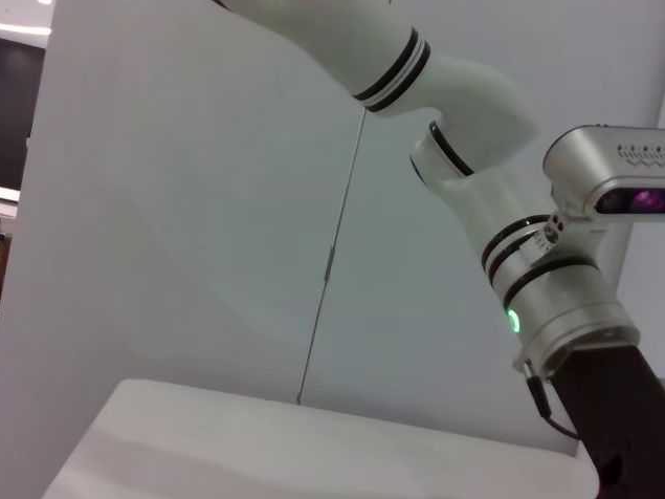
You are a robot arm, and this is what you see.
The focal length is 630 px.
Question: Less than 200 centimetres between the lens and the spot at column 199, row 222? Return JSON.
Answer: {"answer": true}

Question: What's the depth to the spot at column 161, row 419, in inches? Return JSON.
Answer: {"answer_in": 24.9}

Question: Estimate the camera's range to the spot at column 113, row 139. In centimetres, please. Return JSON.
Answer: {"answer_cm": 72.0}

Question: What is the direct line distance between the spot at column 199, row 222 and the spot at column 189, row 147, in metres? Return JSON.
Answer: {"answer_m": 0.087}

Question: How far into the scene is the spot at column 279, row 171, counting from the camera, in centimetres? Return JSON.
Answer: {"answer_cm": 75.0}

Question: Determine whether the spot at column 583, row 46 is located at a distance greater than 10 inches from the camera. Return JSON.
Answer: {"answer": true}

